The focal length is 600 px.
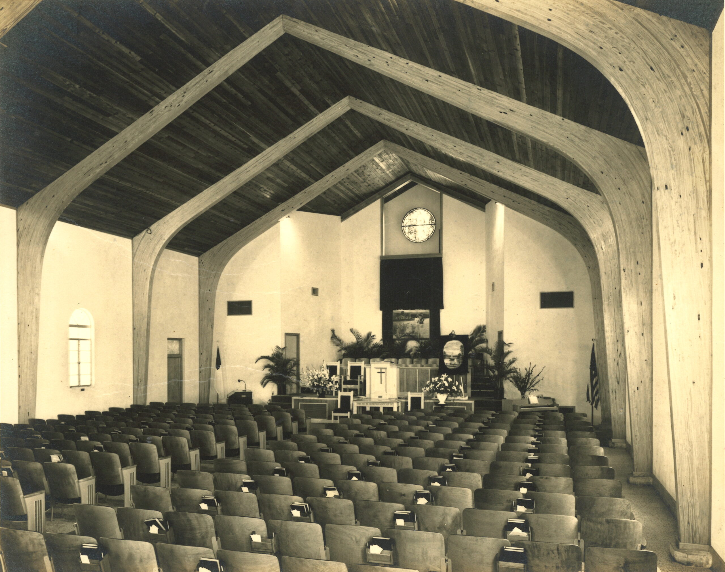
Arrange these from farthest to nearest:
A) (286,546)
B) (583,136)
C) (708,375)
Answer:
(583,136) > (708,375) > (286,546)

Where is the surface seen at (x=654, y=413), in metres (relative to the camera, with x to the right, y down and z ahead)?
(4.43, 1.94, 9.10)

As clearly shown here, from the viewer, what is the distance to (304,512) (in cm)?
525

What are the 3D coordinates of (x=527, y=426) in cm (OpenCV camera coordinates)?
(281, 239, 1019)

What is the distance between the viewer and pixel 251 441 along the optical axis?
34.8 feet

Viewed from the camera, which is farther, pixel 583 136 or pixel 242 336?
pixel 242 336

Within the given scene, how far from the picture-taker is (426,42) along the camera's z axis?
354 inches

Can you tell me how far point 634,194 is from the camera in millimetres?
8874

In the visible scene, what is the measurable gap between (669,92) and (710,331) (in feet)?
7.21

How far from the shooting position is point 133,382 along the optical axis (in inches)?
617

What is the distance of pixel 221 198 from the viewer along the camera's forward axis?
15.2m

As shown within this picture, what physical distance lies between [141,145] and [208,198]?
3072 millimetres

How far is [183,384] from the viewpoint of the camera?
18.4 metres

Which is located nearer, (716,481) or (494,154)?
(716,481)

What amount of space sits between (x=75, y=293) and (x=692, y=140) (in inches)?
513

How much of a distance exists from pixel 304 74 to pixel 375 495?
9.44 m

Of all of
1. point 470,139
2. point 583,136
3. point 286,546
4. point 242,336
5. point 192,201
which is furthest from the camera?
point 242,336

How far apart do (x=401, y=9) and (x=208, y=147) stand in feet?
21.7

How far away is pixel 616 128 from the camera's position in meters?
8.55

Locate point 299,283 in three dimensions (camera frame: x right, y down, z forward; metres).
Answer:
(-2.19, -0.09, 20.83)

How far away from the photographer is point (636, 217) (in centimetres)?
905

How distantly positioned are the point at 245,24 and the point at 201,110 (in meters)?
2.45

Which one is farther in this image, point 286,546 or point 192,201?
point 192,201
